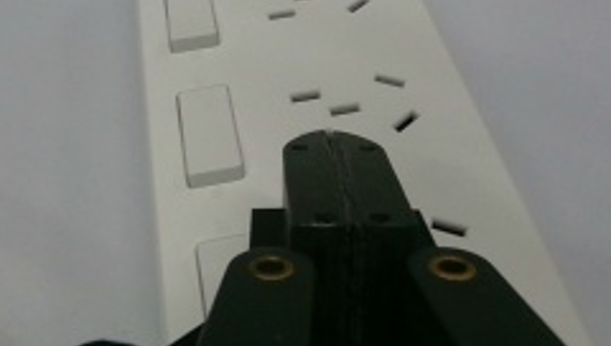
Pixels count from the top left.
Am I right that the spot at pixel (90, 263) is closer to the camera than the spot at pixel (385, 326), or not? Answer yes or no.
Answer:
No.
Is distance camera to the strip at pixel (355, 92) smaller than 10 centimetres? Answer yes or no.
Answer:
No.
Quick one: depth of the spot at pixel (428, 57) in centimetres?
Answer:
15.3 centimetres.
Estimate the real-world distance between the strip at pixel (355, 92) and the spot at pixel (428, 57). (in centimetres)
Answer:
2.5 centimetres.
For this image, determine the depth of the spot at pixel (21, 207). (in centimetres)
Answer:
15.5 centimetres.
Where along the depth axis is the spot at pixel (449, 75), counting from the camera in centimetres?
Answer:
15.0 centimetres.
